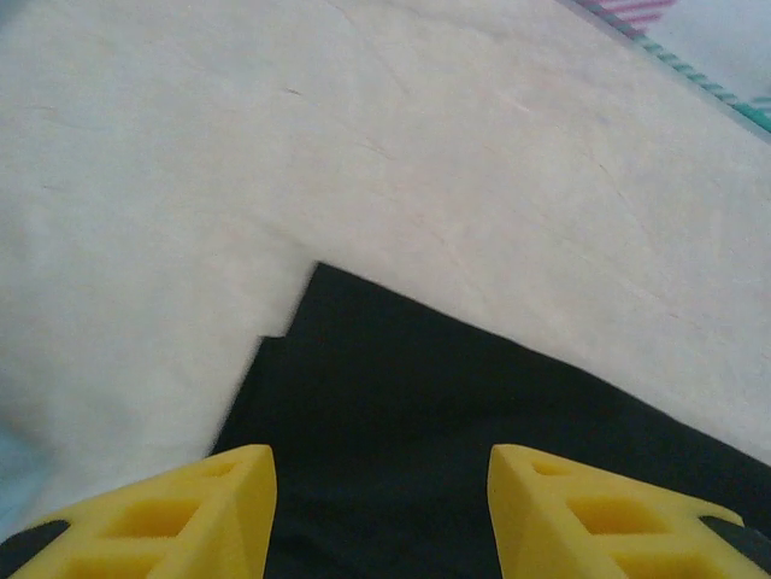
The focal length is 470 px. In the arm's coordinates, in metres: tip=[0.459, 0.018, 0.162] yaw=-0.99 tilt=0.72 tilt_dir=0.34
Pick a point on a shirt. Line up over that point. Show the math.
Shirt: at (458, 411)
Where the gripper would land: (322, 435)
Gap right in the picture: about 0.067 m
Gap up in the picture: about 0.010 m
Picture right, in the arm's axes = (cos(yaw), sin(yaw)) = (cos(-0.99), sin(-0.99)) = (0.549, -0.836)
Picture up, in the arm's axes = (-sin(yaw), cos(yaw)) = (0.836, 0.549)
Move = gap right * picture right + gap up * picture up = 0.067 * (0.549, -0.836) + 0.010 * (0.836, 0.549) = (0.045, -0.051) m
New position = tip + move = (0.459, 0.018) + (0.045, -0.051) = (0.504, -0.033) m
Length of the move = sqrt(0.045^2 + (-0.051)^2) = 0.068 m
Lined up before the move (within 0.02 m)? 0.068 >= 0.02, so no
